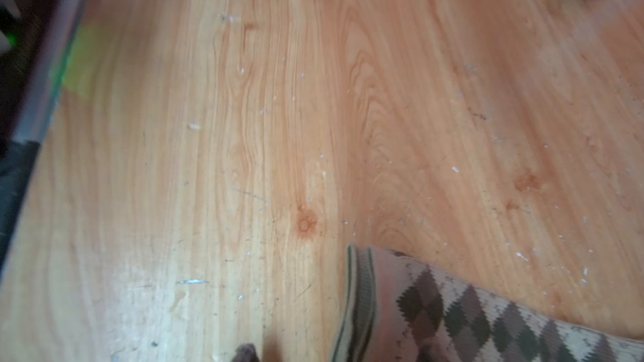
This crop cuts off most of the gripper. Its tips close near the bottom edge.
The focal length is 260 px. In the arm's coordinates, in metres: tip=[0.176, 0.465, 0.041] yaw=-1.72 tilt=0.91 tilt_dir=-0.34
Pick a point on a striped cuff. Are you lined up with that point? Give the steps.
Striped cuff: pixel (357, 305)
Where the gripper would land if lowered straight down: (324, 352)
Offset right in the image ≈ 0.012 m
Offset up in the image ≈ 0.018 m
Image right, in the arm's axes = (cos(yaw), sin(yaw)) = (cos(-1.72), sin(-1.72)) = (-0.149, -0.989)
Image up, in the arm's axes = (-sin(yaw), cos(yaw)) = (0.989, -0.149)
Move = offset right · image right + offset up · image up = 0.012 · (-0.149, -0.989) + 0.018 · (0.989, -0.149) = (0.016, -0.015) m
New position = tip + move = (0.176, 0.465) + (0.016, -0.015) = (0.192, 0.450) m
Length of the move = √(0.016² + (-0.015)²) = 0.022 m
Lined up (within 0.02 m)? 0.022 ≥ 0.02, so no
